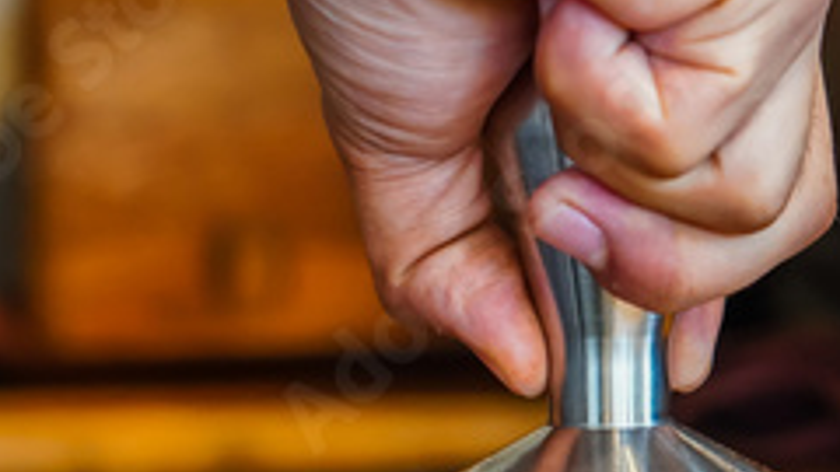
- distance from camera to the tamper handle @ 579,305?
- 53.9 centimetres
